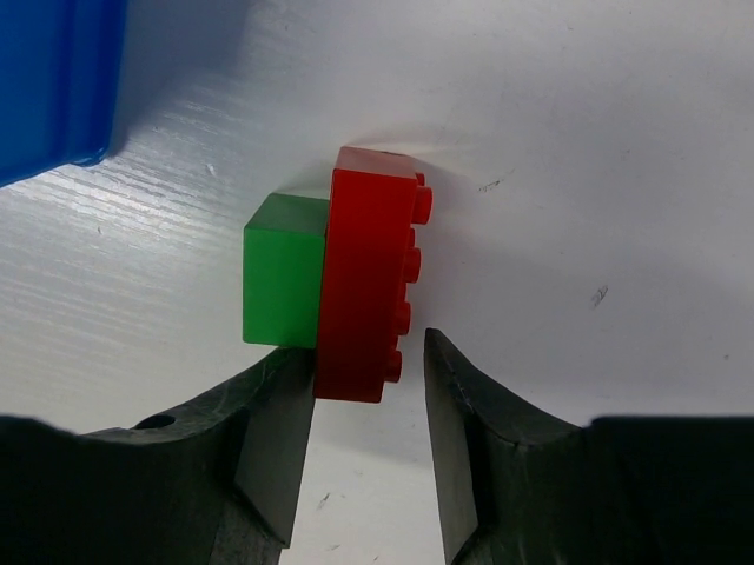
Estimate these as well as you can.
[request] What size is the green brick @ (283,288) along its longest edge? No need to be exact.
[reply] around 43 mm
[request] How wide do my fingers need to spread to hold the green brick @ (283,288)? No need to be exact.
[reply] around 19 mm
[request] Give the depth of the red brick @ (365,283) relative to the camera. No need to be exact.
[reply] around 113 mm
